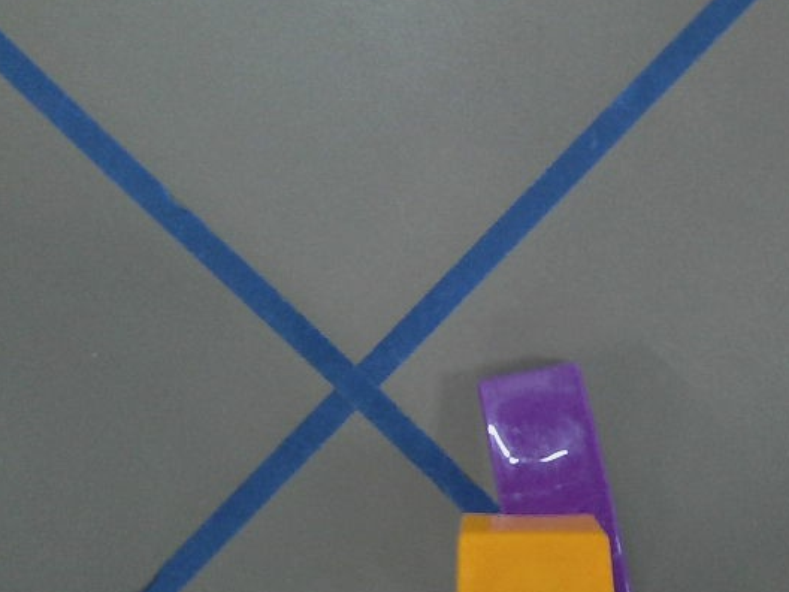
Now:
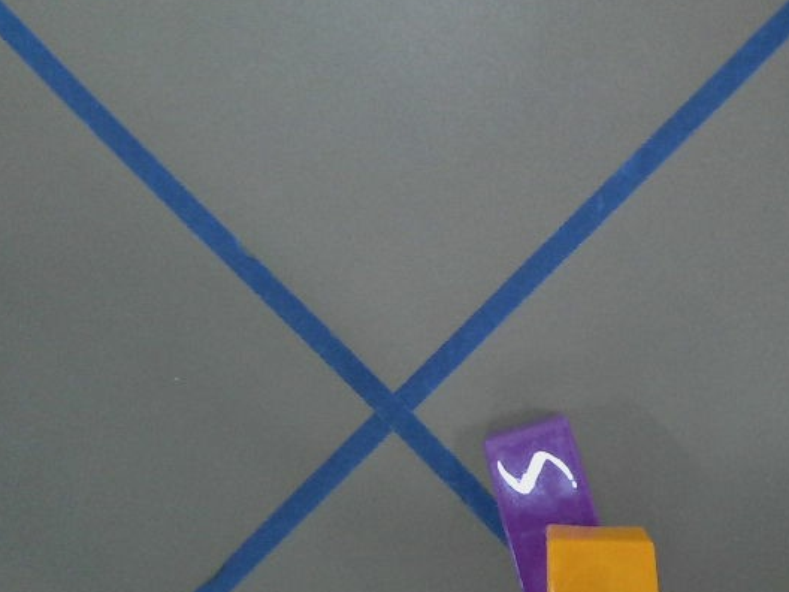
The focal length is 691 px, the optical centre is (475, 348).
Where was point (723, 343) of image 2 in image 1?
[736, 299]
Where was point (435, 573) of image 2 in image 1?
[409, 574]
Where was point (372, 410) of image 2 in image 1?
[332, 386]
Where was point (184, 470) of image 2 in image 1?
[106, 463]
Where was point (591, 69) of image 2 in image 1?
out of view
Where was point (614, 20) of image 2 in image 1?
out of view
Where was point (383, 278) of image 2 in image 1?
[341, 230]
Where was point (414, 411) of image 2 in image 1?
[381, 387]
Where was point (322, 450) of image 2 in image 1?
[272, 435]
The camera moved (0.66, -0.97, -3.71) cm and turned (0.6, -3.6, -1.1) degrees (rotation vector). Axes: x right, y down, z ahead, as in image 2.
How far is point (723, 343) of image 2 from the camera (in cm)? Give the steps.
Same point in image 1: (736, 299)
Lens distortion: small
Without the rotation = (736, 299) rotated by (-0.6, 3.6, 1.1) degrees = (788, 311)
Disparity in x = 788 - 723 = 65 px
Pixels from centre = 788 - 475 = 313 px
Depth = (focal length * move right - pixels from centre * move ahead) / disparity = (691 * 0.66 - 313 * (-3.71)) / 65 = (456.06 - (-1161.23)) / 65 = 1617.29 / 65 = 24.9 cm
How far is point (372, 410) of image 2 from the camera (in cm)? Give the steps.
Same point in image 1: (332, 386)
Lens distortion: small
Without the rotation = (332, 386) rotated by (-0.6, 3.6, 1.1) degrees = (376, 390)
Disparity in y = 390 - 410 = -20 px
Pixels from centre = 390 - 348 = 42 px
Depth = (focal length * move down - pixels from centre * move ahead) / disparity = (691 * (-0.97) - 42 * (-3.71)) / (-20) = (-670.27 - (-155.82)) / (-20) = -514.45 / (-20) = 25.7 cm
